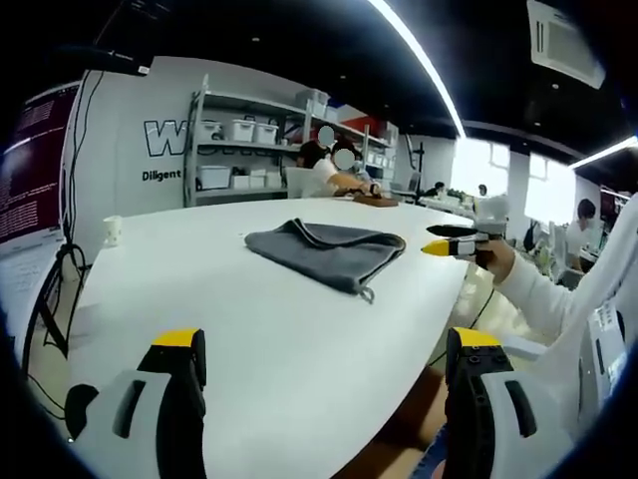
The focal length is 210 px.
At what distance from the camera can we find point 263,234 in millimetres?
576

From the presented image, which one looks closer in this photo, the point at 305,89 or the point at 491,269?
the point at 491,269

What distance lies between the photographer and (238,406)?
0.144 m

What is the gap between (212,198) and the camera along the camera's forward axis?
2.520 metres

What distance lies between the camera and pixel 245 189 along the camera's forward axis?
8.159 feet

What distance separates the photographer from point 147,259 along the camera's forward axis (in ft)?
1.259

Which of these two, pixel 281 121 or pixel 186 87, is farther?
pixel 281 121

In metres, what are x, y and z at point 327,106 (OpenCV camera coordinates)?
(0.069, -2.144, 2.930)

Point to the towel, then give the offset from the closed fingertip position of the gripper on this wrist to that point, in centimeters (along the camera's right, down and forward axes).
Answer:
(324, 249), offset (0.6, -2.3, 41.4)

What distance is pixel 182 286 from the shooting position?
12.65 inches

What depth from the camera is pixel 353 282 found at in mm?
372

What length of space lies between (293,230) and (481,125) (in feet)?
19.126

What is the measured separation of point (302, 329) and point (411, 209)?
5.418 feet

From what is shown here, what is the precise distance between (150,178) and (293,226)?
2.456 metres

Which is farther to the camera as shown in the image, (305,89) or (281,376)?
(305,89)

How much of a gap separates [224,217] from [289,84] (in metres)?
3.244

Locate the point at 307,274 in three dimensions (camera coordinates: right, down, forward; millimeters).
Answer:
(-32, 73, 424)

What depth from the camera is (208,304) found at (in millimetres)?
292
